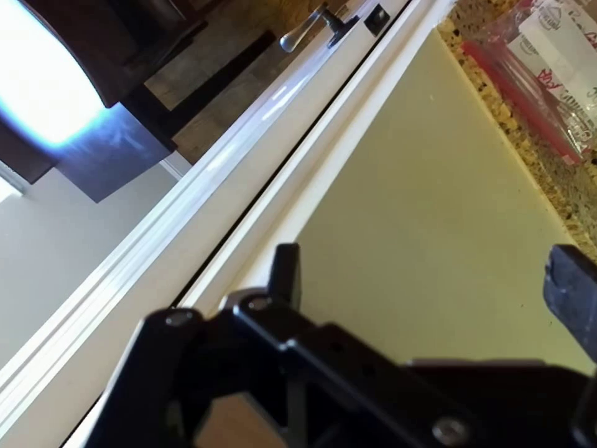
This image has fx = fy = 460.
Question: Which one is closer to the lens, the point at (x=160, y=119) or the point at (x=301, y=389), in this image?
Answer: The point at (x=301, y=389)

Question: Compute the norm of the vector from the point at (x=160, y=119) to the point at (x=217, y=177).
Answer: About 46.0 in

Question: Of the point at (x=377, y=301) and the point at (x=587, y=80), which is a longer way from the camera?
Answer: The point at (x=587, y=80)

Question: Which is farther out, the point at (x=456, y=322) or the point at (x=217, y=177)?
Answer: The point at (x=217, y=177)

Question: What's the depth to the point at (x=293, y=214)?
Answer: About 14.3 in

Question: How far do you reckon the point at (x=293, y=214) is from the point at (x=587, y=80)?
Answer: About 14.2 in

